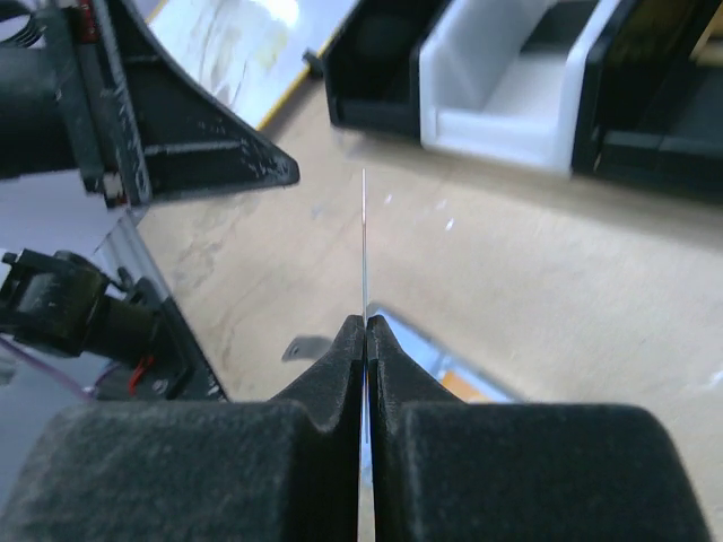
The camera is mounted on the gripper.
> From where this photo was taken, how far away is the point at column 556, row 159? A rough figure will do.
27 cm
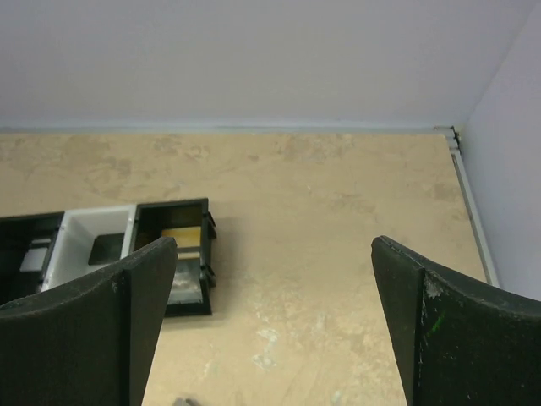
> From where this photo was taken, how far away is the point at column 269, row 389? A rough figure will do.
47 cm
